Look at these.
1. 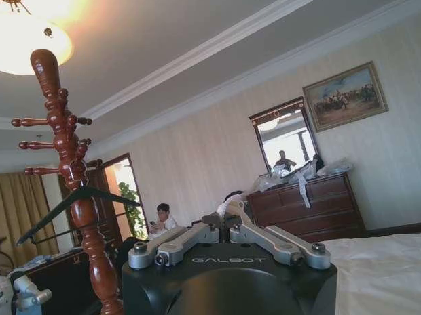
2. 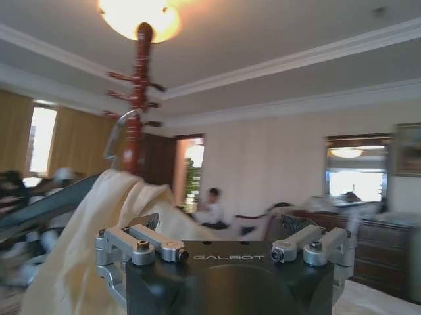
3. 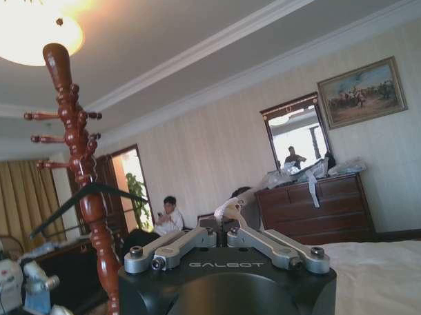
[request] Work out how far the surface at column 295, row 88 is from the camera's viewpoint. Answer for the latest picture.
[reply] 3.53m
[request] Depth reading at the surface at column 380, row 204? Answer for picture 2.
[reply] 2.75m
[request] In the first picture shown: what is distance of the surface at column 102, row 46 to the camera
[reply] 2.43m
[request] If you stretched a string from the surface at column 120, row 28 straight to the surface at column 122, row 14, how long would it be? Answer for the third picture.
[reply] 0.19m
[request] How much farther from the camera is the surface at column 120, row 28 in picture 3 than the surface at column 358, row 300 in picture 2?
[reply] 1.14m
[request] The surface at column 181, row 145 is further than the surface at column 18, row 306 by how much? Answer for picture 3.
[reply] 2.27m
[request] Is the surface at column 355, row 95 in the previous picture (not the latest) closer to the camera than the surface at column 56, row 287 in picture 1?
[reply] no
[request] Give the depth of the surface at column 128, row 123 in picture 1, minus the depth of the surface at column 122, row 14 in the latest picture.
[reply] 2.24m
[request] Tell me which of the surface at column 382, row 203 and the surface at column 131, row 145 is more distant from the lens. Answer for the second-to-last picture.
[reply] the surface at column 382, row 203
